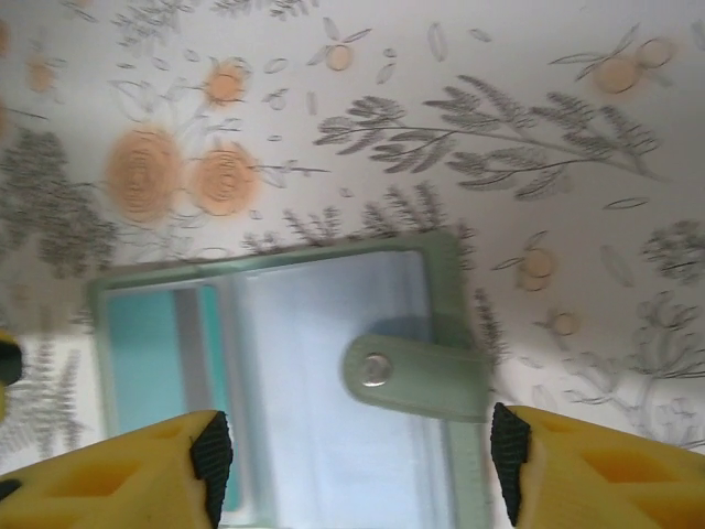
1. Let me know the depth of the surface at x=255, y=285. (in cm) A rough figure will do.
It's 17 cm away.
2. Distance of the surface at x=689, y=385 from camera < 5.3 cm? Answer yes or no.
No
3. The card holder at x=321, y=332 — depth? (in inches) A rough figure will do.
It's 6 in away.
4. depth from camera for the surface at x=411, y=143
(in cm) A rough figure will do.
The depth is 15 cm.
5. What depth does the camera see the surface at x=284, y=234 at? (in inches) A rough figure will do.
Depth: 6 in.
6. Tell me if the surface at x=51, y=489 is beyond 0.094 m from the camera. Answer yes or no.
No
